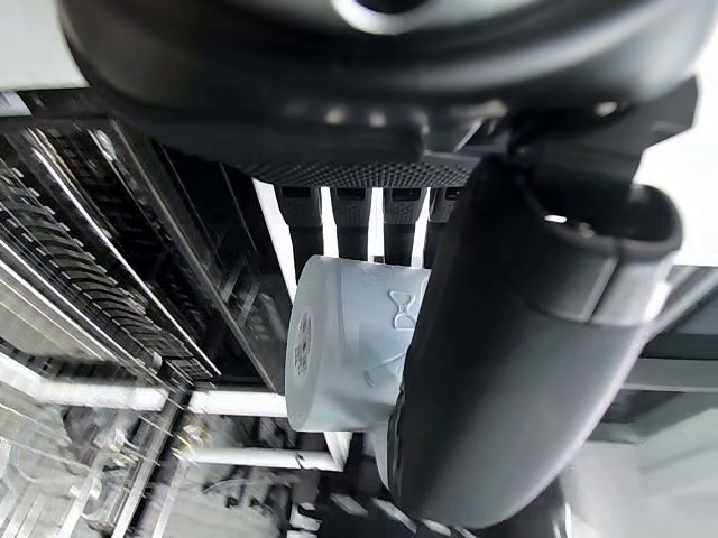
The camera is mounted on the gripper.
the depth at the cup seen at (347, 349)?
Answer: It's 10.4 centimetres away.
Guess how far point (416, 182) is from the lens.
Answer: Point (416, 182) sits about 8.2 centimetres away.
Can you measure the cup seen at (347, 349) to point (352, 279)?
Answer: It comes to 2.5 centimetres.
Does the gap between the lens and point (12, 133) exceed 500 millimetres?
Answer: no
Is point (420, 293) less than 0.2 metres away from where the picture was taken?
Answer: yes
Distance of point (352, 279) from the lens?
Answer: 11.6 centimetres from the camera.
